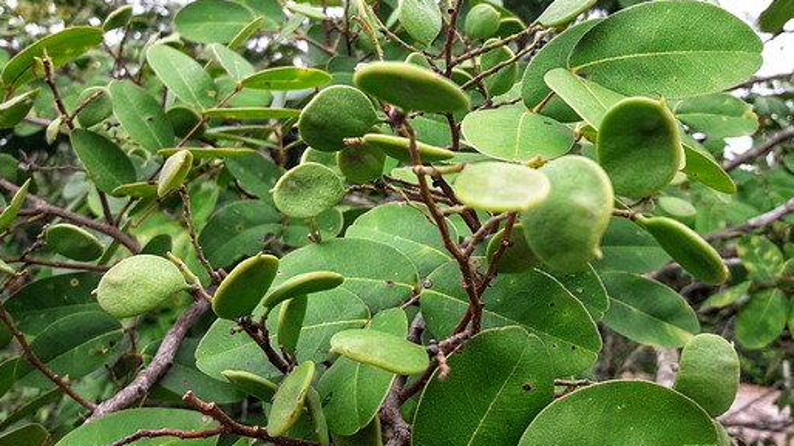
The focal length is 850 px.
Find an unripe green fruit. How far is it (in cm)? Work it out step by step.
Position in the image: (570, 213)
Edges: (556, 269), (584, 158)
Span in pixels = √((584 - 556)² + (269 - 158)²) = 114 px
Real span ≈ 3.2 cm
Depth = focal length × real span / span in pixels = 850 × 3.2 / 114 = 23.9 cm
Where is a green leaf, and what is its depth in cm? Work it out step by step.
Position in the image: (666, 54)
Edges: (572, 53), (762, 47)
Span in pixels = √((762 - 572)² + (53 - 47)²) = 190 px
Real span ≈ 7.4 cm
Depth = focal length × real span / span in pixels = 850 × 7.4 / 190 = 33.1 cm
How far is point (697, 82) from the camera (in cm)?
32.5
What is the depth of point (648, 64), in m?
0.33
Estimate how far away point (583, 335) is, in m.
0.34
